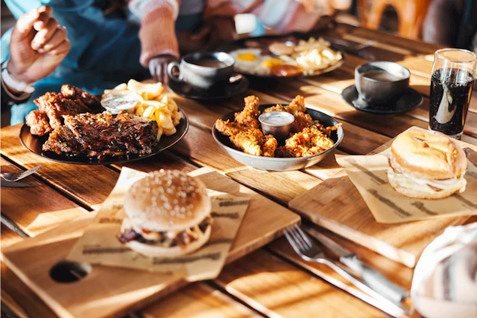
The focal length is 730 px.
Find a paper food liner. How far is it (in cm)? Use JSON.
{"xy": [184, 265], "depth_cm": 87.2}
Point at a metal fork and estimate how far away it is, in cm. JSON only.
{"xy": [321, 258], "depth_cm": 89.5}
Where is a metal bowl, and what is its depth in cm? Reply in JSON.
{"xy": [279, 161], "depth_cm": 104.8}
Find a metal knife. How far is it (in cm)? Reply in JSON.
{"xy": [361, 268], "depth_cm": 87.3}
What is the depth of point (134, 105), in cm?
117.8
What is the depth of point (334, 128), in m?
1.129
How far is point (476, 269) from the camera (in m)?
0.823
